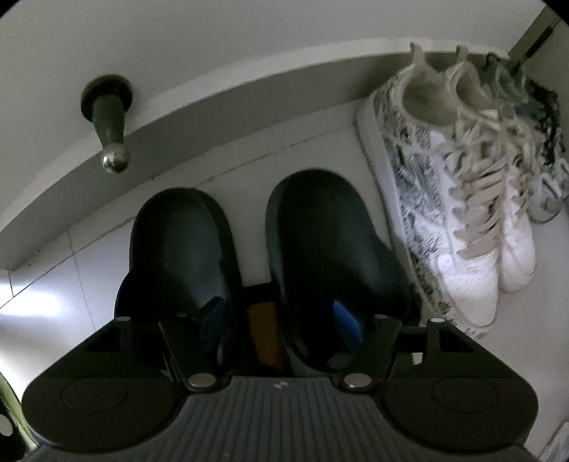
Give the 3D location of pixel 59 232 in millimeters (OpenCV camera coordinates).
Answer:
(-248, -9, 211)

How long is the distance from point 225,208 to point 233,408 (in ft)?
0.735

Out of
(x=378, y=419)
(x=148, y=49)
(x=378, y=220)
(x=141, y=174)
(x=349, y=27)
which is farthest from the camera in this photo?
(x=378, y=220)

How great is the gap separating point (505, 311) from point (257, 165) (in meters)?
0.365

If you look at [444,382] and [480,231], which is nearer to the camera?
[444,382]

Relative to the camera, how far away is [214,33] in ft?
0.446

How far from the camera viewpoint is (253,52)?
0.169 meters

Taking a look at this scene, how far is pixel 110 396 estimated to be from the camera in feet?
0.139

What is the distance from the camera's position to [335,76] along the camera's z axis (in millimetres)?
220

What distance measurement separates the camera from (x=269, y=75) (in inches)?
7.28

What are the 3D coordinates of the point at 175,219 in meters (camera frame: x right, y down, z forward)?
(-0.096, -0.019, 0.217)

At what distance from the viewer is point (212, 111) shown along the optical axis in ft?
0.642

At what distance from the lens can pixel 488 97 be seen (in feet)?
0.672

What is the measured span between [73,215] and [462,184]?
369 millimetres

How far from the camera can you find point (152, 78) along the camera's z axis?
0.146m

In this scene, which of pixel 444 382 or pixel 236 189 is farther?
pixel 236 189

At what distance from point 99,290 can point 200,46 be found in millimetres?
256

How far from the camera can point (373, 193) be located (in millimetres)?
267

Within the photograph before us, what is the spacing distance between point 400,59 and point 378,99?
2.61 inches

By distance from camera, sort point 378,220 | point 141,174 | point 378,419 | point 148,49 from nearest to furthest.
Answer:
point 378,419 < point 148,49 < point 141,174 < point 378,220

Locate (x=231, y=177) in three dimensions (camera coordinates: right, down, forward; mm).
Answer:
(-53, -64, 255)

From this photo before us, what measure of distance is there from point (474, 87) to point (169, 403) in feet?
1.186

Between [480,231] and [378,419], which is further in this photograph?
[480,231]
